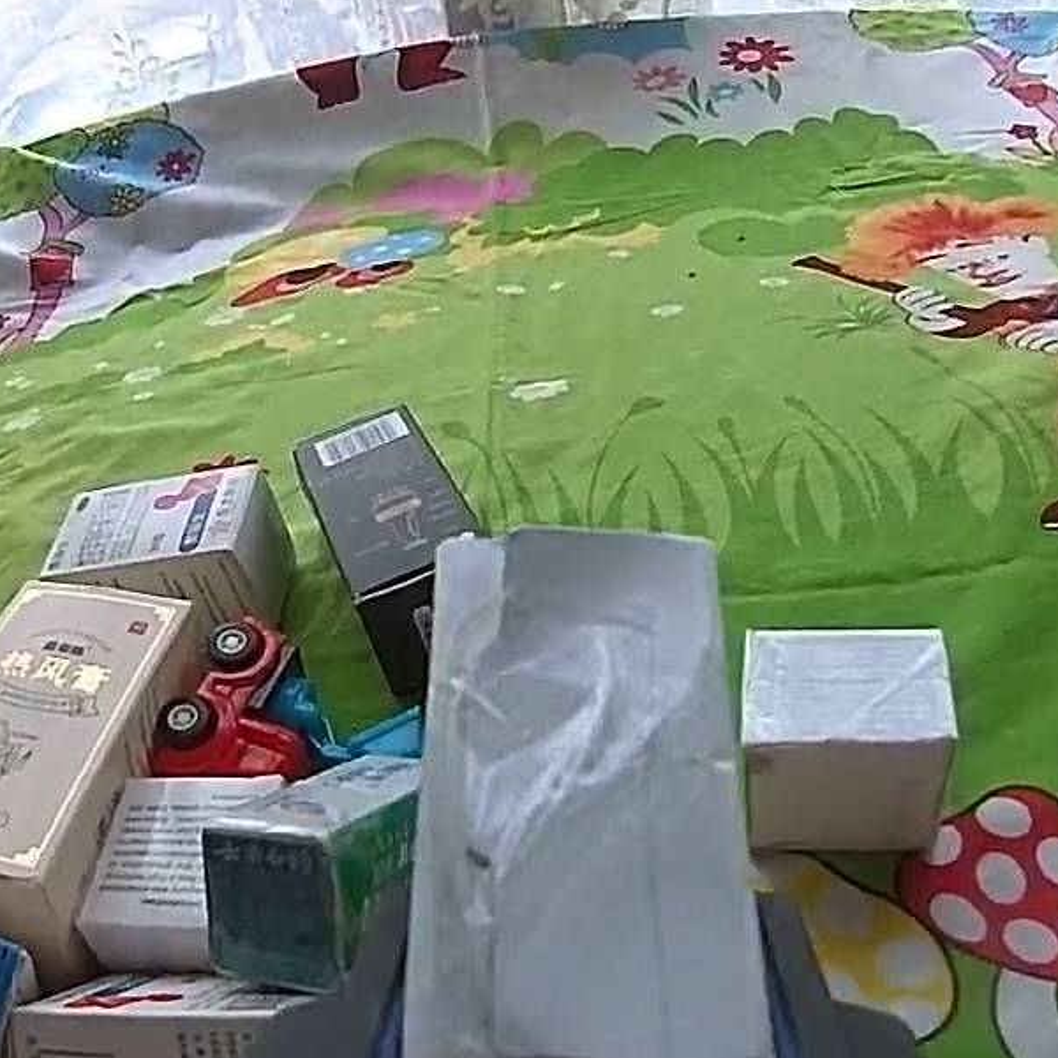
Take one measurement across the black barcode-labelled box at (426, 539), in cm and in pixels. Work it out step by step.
Actual size ≈ 3.8 cm
Edges: (340, 576), (475, 519)
Size in the image = sqrt((475 - 340)^2 + (576 - 519)^2) = 147 px
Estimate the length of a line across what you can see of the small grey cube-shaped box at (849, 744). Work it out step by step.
Actual size ≈ 5.0 cm
Edges: (849, 628), (849, 852)
Size in the image = 852 - 628 = 224 px
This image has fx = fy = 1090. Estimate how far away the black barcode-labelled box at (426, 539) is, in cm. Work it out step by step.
Depth = focal length * actual size / size in the image = 1090 * 3.8 / 147 = 28.2 cm
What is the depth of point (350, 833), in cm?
19.0
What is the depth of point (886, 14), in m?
0.60
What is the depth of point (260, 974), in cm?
18.4
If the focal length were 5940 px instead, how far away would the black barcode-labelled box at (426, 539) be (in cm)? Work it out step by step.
Depth = focal length * actual size / size in the image = 5940 * 3.8 / 147 = 153.6 cm
